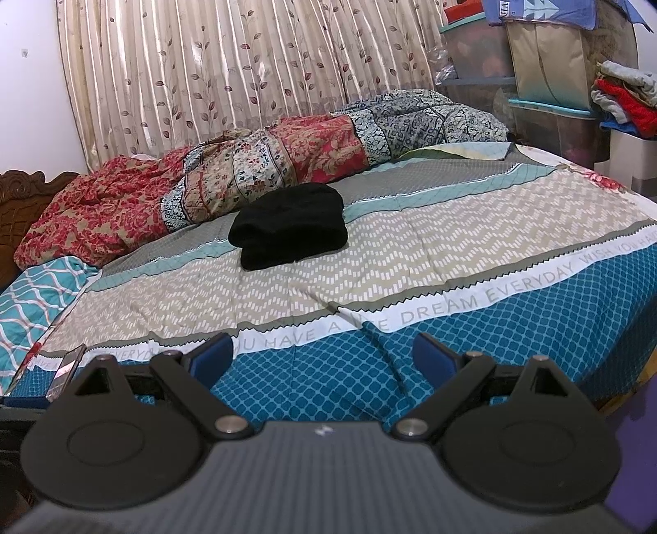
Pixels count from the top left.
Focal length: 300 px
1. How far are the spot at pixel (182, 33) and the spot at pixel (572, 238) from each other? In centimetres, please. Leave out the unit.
167.8
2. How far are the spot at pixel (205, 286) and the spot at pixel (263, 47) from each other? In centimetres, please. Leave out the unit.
124.8
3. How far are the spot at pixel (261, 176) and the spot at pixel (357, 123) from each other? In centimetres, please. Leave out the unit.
33.6
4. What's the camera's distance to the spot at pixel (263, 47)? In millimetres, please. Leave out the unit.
1174
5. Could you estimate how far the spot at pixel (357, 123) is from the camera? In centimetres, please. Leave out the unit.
86.9
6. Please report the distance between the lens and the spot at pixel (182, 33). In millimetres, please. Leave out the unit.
1065
